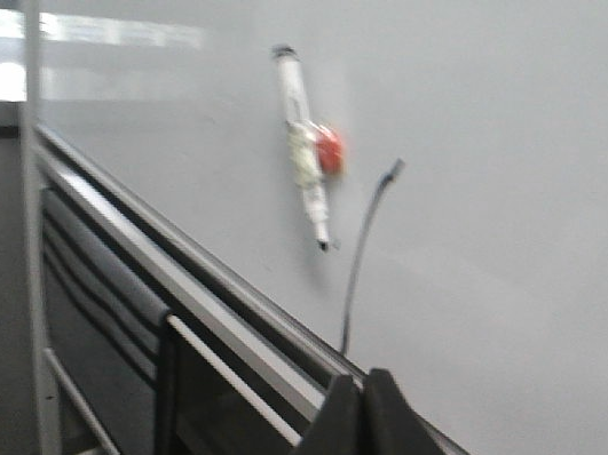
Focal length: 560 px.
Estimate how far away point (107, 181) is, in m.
0.656
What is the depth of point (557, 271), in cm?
27.4
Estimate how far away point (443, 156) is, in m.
0.308
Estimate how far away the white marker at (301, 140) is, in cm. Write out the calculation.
Real span ≈ 13.1 cm
Opposite edges: (286, 46), (320, 248)
Span in the image = √((320 − 286)² + (248 − 46)²) = 205 px
Depth = focal length × real span / span in the image = 560 × 13.1 / 205 = 35.8 cm
